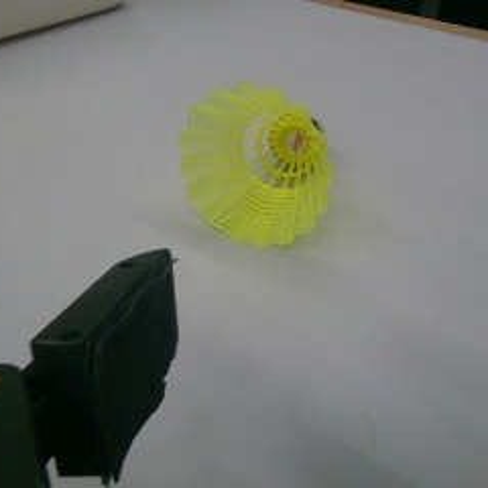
In the real world, how wide is the yellow shuttlecock near column 257, row 167? Answer: 2.5 in
How far does the yellow shuttlecock near column 257, row 167 lie from the point of view of this shot? Answer: 8.4 in
